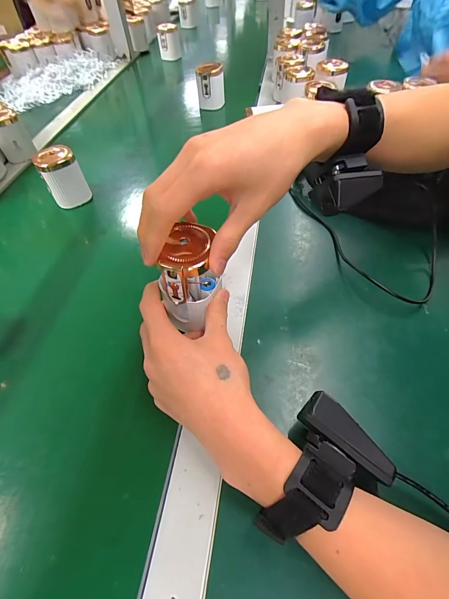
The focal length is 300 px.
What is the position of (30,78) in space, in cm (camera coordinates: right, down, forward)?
(-49.1, -56.2, 76.6)

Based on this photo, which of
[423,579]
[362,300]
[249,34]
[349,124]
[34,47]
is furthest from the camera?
[249,34]

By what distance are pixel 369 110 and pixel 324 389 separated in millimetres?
235

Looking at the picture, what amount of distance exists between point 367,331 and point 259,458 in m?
0.194

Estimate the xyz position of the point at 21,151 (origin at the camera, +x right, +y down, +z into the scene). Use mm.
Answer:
(-371, -271, 551)

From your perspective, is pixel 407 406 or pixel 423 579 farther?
pixel 407 406

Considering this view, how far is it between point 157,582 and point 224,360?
15.6 centimetres

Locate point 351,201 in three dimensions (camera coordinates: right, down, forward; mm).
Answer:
(108, -83, 256)

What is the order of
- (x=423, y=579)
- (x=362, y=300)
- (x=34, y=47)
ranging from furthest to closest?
(x=34, y=47) → (x=362, y=300) → (x=423, y=579)

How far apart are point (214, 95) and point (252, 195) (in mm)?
560

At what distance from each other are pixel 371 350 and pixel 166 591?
25.8cm

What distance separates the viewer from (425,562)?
0.532 feet

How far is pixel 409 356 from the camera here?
0.986ft

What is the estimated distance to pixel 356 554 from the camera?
166 mm

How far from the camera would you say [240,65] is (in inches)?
49.40

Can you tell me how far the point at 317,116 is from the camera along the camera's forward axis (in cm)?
22.2

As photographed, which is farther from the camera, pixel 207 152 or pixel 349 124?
pixel 349 124

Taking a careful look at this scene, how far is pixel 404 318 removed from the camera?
12.83 inches

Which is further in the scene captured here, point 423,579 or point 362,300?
point 362,300

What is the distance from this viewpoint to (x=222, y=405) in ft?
0.692

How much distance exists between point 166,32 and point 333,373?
3.258ft

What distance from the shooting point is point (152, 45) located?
3.144 feet

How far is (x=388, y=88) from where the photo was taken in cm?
51.5
